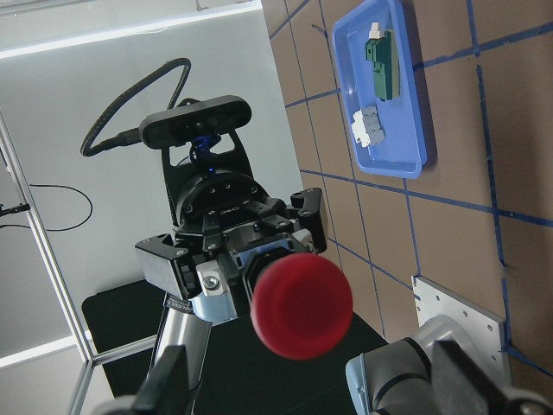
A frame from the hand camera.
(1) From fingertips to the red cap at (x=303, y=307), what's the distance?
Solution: 2.9 centimetres
